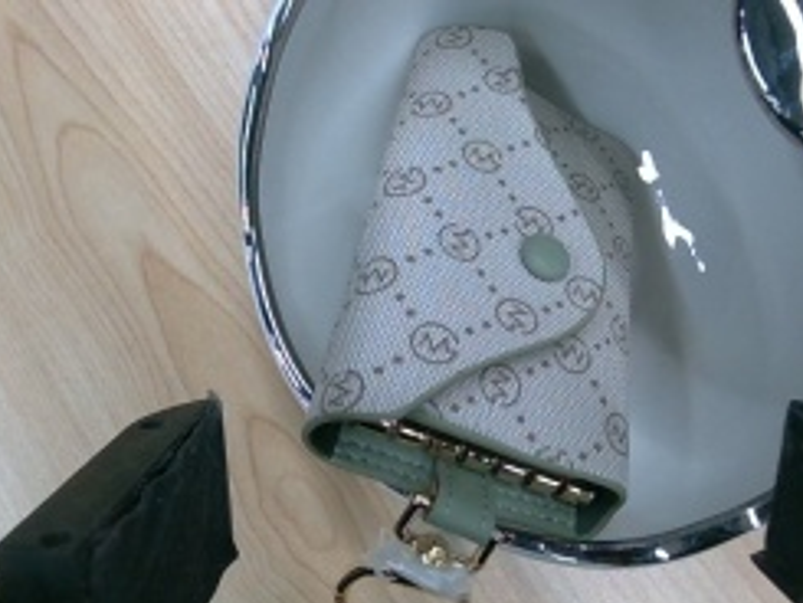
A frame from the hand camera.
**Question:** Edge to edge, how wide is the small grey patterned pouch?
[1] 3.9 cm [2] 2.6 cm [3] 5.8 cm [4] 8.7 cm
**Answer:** 3

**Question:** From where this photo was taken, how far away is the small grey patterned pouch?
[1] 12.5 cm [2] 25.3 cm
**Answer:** 1

